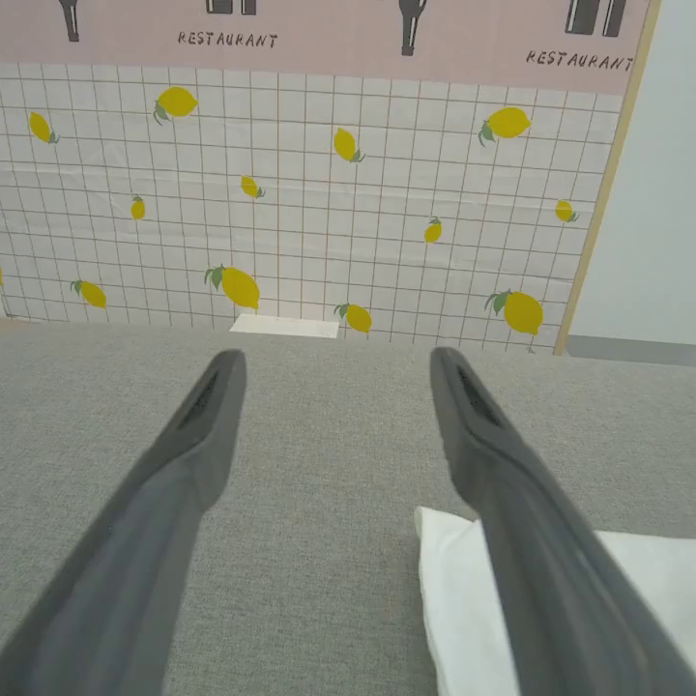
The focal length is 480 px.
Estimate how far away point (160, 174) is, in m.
0.936
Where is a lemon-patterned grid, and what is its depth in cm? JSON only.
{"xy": [118, 206], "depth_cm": 97.6}
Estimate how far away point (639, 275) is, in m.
1.085
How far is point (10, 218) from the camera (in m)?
1.016
